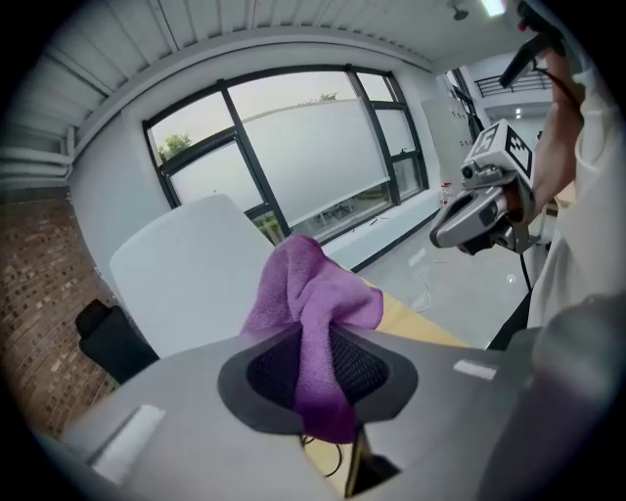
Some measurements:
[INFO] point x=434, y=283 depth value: 1078 mm
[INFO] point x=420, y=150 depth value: 1859 mm
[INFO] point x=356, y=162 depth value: 1657 mm
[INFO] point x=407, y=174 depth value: 2022 mm
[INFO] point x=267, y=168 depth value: 1359 mm
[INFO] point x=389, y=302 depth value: 353 mm
